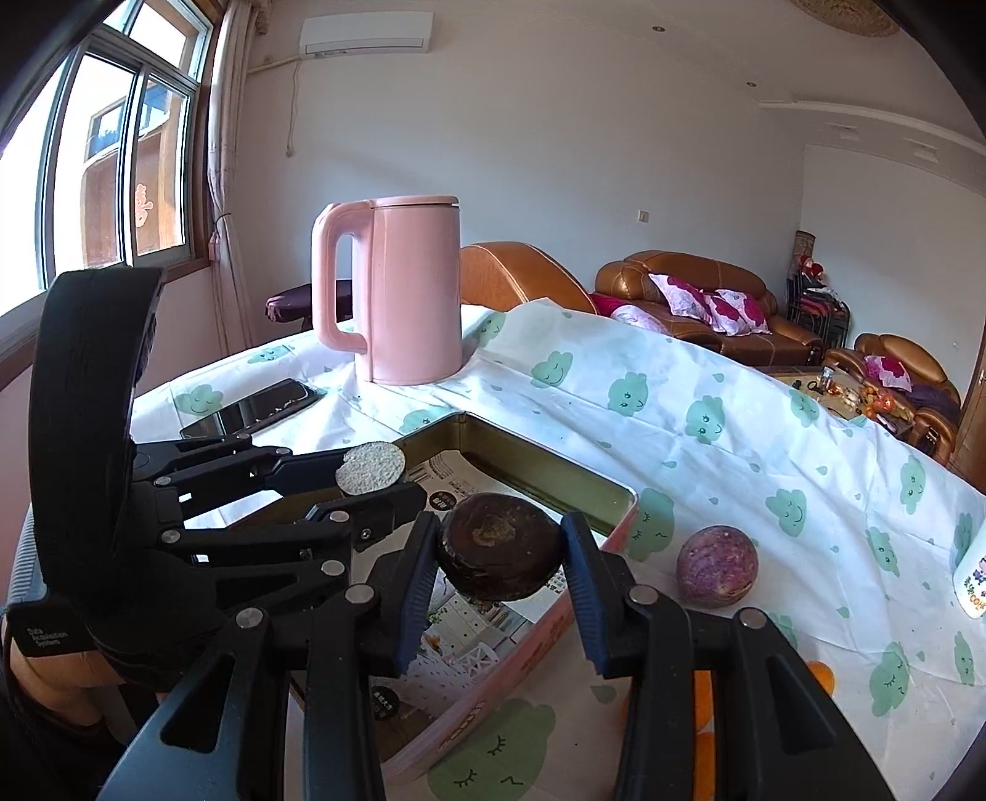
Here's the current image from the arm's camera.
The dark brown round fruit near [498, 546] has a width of 3.5 cm.
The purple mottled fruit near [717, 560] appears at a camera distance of 17.0 cm.
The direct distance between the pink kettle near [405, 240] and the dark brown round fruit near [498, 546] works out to 35.4 cm.
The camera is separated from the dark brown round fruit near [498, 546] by 10.1 cm.
